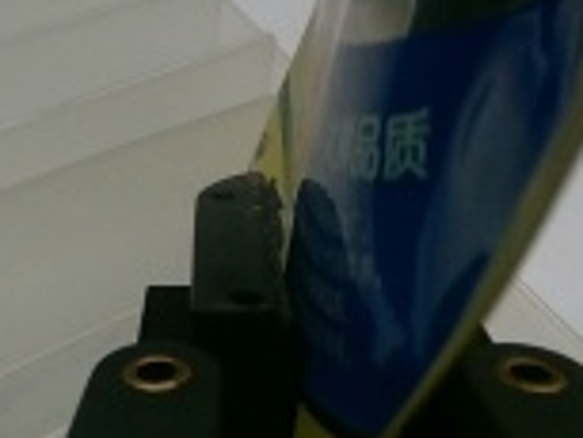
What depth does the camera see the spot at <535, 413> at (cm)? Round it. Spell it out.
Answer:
seven centimetres
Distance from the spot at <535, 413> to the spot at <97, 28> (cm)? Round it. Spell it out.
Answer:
seventeen centimetres
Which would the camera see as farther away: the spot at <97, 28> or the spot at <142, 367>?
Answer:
the spot at <97, 28>
